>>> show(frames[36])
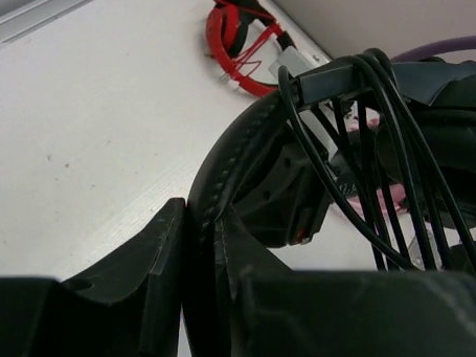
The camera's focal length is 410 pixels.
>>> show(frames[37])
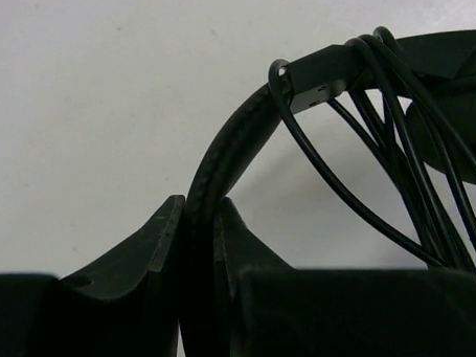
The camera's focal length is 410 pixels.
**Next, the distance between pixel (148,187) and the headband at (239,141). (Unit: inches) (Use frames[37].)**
11.5

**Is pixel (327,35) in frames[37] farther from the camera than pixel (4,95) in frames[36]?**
Nope

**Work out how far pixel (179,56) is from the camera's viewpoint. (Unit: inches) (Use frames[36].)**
27.6

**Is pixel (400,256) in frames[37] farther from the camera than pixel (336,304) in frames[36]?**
Yep

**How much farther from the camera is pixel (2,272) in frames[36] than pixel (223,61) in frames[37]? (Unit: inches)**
4.7

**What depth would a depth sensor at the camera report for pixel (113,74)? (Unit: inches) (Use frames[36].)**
25.1

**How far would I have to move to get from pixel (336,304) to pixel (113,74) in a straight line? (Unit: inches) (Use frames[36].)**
26.2

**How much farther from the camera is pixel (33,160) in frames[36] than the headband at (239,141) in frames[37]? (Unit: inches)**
16.5

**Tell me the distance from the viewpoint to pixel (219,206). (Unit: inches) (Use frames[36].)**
4.8

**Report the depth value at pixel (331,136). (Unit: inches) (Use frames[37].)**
13.8

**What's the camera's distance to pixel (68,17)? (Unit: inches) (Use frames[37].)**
16.2

